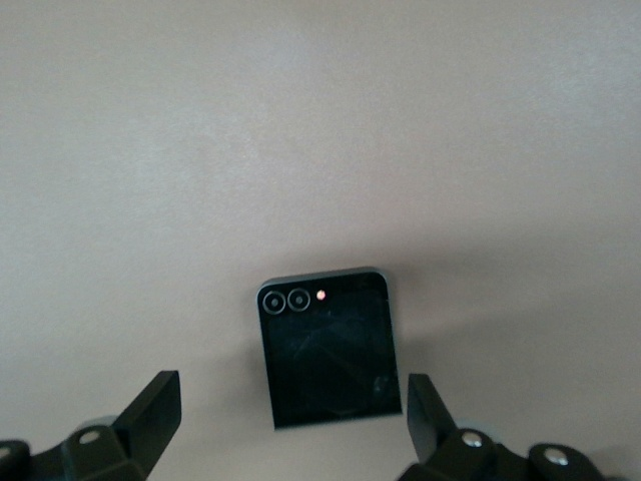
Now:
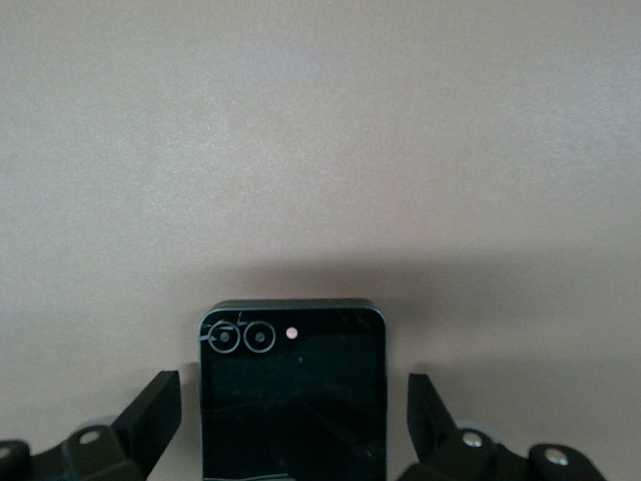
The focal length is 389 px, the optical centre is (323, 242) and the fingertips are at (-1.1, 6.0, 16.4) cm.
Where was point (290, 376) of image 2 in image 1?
[322, 326]
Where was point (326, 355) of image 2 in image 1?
[348, 310]
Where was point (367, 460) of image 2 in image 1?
[376, 394]
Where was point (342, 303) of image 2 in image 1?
[355, 272]
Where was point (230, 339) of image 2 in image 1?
[279, 303]
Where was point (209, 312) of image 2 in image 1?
[261, 287]
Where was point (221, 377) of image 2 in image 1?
[275, 331]
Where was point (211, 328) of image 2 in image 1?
[265, 297]
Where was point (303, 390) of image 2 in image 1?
[335, 335]
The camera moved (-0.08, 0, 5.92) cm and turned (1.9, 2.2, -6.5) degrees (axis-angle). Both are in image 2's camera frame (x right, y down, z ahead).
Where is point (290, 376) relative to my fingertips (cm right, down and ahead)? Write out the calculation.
Match in image 1: (322, 326)
Lens distortion: small
Without the rotation = (322, 326) rotated by (-1.9, -2.2, 6.5) degrees = (297, 338)
Shift in y = 338 − 376 = -38 px
Pixels from centre = 338 − 242 = 96 px
Depth = (focal length × move down − pixels from centre × move ahead) ÷ shift = (389 × 0 − 96 × 5.92) ÷ (-38) = (0 − 568.32) ÷ (-38) = -568.32 ÷ (-38) = 15.0 cm
Right of the camera = (x − centre x) × depth ÷ focal length = (290 − 323) × 15.0 ÷ 389 = -1.3 cm
Down from the camera = (y − centre y) × depth ÷ focal length = (376 − 242) × 15.0 ÷ 389 = 5.2 cm
Offset = (right, down, depth) − fingertips = (-1.3, 5.2, 15.0) − (-1.1, 6.0, 16.4) = (-0.2, -0.8, -1.4) cm
Would the fingertips close on that exact spot? yes
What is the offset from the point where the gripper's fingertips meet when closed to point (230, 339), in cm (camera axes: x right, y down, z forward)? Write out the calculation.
Match in image 1: (279, 303)
Lens distortion: small
Without the rotation = (279, 303) rotated by (-1.9, -2.2, 6.5) degrees = (256, 310)
Shift in y = 310 − 339 = -29 px
Pixels from centre = 310 − 242 = 68 px
Depth = (focal length × move down − pixels from centre × move ahead) ÷ shift = (389 × 0 − 68 × 5.92) ÷ (-29) = (0 − 402.56) ÷ (-29) = -402.56 ÷ (-29) = 13.9 cm
Right of the camera = (x − centre x) × depth ÷ focal length = (230 − 323) × 13.9 ÷ 389 = -3.3 cm
Down from the camera = (y − centre y) × depth ÷ focal length = (339 − 242) × 13.9 ÷ 389 = 3.5 cm
Offset = (right, down, depth) − fingertips = (-3.3, 3.5, 13.9) − (-1.1, 6.0, 16.4) = (-2.2, -2.5, -2.5) cm
Would the fingertips close on that exact spot? no
